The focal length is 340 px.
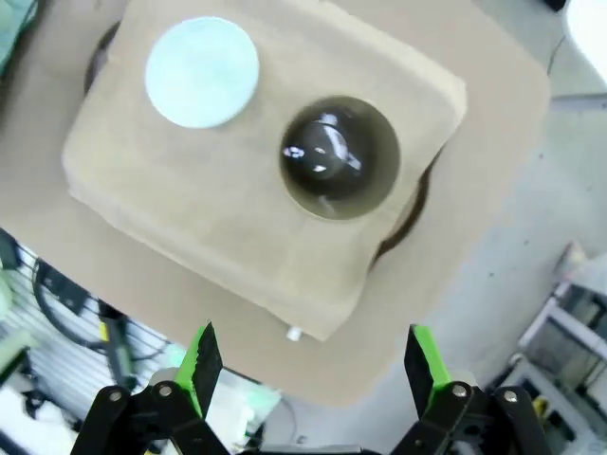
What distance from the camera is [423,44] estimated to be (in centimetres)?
34.5

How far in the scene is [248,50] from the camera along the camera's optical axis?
0.964 ft

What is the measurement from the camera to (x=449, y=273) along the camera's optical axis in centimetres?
42.8

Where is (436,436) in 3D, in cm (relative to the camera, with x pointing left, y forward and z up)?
(-3.2, 7.1, -5.0)

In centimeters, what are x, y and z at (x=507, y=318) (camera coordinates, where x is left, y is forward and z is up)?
(-101.2, 150.4, -41.6)

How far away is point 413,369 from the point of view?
4.67 inches

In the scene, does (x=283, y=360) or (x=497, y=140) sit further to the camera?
(x=283, y=360)

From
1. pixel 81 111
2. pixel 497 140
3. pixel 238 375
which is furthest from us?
pixel 238 375

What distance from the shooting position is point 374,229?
1.294ft

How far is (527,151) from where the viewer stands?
385 millimetres

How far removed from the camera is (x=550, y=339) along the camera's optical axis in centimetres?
152.8

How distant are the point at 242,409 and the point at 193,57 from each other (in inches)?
23.47

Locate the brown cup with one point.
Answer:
(340, 156)

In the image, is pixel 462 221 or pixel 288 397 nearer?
pixel 462 221

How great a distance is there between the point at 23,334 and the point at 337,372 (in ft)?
2.294

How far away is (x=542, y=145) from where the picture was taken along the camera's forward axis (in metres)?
1.282

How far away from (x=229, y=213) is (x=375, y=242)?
0.171m

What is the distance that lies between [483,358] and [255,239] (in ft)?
5.421
